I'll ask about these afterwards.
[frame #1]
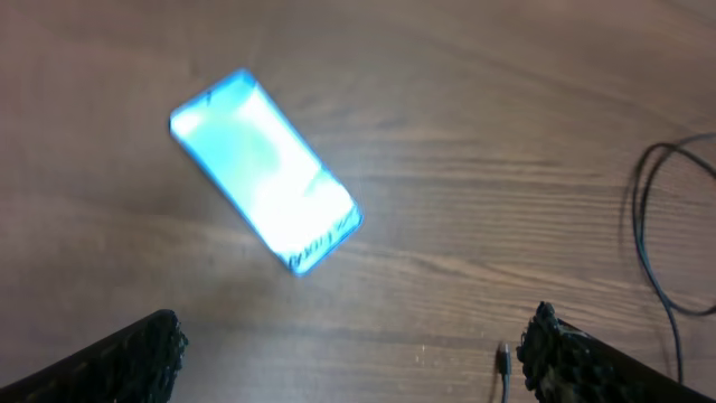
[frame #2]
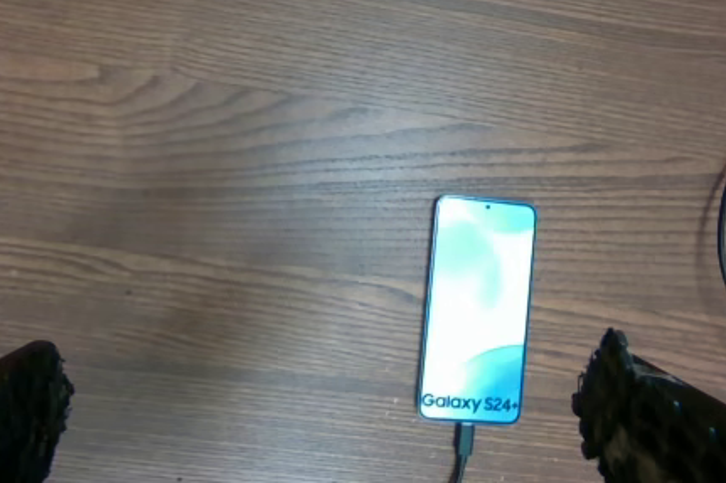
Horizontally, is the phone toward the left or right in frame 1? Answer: Left.
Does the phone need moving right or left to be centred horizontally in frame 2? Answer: Left.
